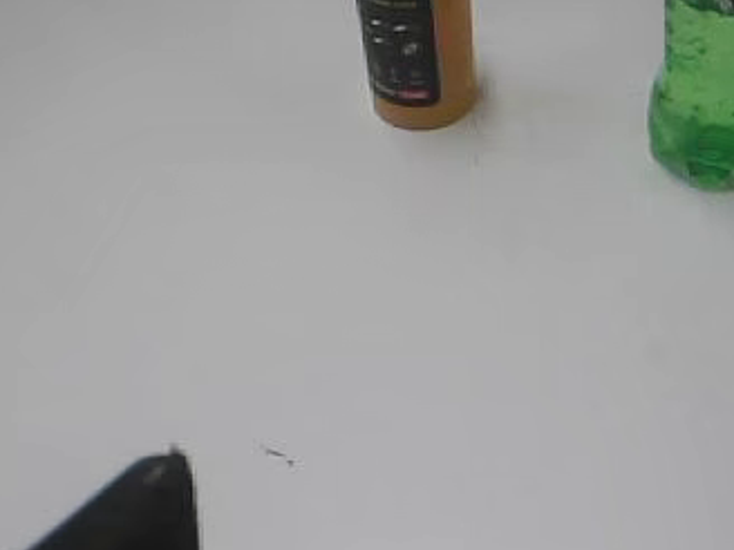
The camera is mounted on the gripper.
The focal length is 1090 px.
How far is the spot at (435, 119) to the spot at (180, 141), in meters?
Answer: 0.123 m.
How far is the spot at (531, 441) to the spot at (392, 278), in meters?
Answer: 0.100 m.
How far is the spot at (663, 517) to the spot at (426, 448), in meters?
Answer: 0.087 m.
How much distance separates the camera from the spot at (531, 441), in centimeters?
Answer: 39.6 cm.
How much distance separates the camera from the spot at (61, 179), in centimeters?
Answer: 52.2 cm.
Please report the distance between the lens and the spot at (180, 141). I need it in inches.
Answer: 21.0 in.
